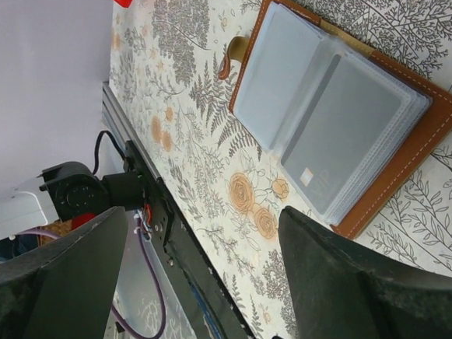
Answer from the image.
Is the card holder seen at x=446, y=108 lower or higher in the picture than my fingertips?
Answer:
higher
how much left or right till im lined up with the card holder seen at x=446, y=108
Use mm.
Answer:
right by 115
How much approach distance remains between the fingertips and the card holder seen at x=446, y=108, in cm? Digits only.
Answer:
4.2
